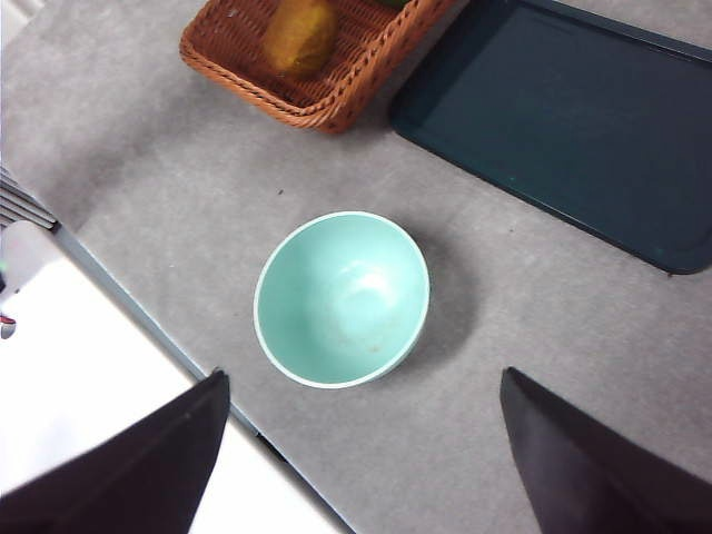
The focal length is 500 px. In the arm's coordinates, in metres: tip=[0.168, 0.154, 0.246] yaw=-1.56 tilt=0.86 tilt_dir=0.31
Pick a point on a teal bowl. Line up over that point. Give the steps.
Teal bowl: pixel (342, 294)
Where the gripper would land: (479, 458)
Offset right in the picture ≈ -0.091 m
Offset up in the picture ≈ 0.118 m
Picture right, in the arm's axes = (cos(yaw), sin(yaw)) = (cos(-1.56), sin(-1.56)) = (0.011, -1.000)
Picture up, in the arm's axes = (-sin(yaw), cos(yaw)) = (1.000, 0.011)
Move = offset right × picture right + offset up × picture up = -0.091 × (0.011, -1.000) + 0.118 × (1.000, 0.011) = (0.117, 0.092) m
Target = tip + move = (0.168, 0.154) + (0.117, 0.092) = (0.285, 0.246) m
Distance to move = √(0.117² + 0.092²) = 0.149 m
Already lined up (within 0.02 m)? 0.149 ≥ 0.02, so no
